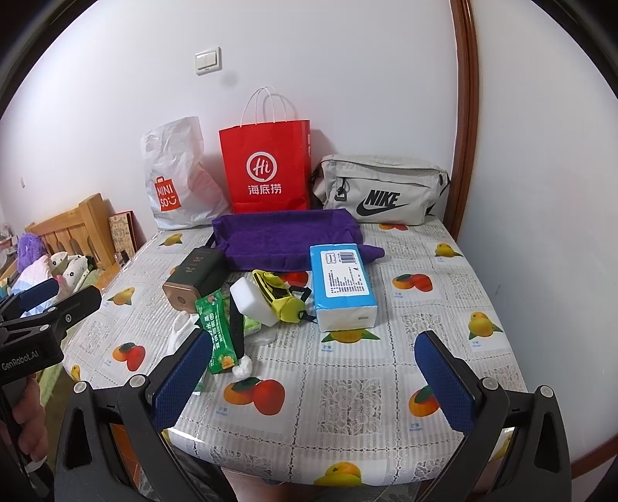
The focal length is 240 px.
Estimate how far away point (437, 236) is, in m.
0.582
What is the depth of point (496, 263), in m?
0.519
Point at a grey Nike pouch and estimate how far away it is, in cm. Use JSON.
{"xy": [376, 189], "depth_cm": 58.2}
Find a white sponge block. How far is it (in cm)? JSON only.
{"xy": [247, 297], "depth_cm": 31.0}
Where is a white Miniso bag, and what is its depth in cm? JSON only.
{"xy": [185, 197], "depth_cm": 56.2}
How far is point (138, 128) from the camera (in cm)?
59.8
